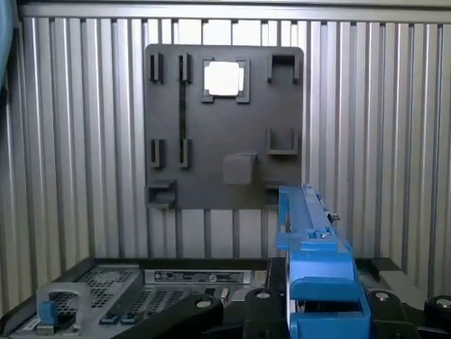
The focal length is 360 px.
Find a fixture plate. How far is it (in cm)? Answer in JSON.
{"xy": [193, 133], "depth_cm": 47.2}
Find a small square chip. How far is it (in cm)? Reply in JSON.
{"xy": [224, 79], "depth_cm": 46.1}
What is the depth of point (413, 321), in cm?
11.3
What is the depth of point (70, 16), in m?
0.47
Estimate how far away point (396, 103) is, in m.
0.49
